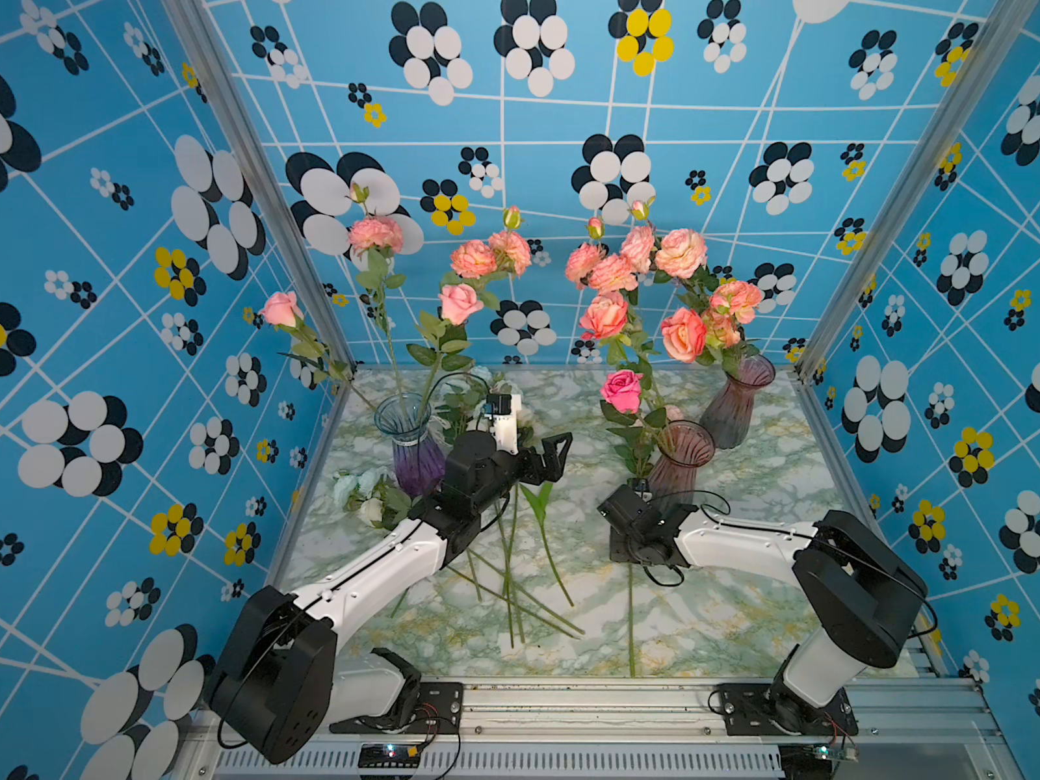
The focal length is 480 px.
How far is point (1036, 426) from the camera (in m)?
0.676
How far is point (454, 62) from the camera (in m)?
0.764
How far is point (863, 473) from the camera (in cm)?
106.6
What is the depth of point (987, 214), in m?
0.742
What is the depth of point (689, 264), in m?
0.745
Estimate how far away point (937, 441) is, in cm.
85.8
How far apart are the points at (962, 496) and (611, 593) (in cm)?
61.2
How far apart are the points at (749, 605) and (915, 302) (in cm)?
64.8
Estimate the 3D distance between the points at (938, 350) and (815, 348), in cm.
33.2
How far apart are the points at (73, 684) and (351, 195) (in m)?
0.765
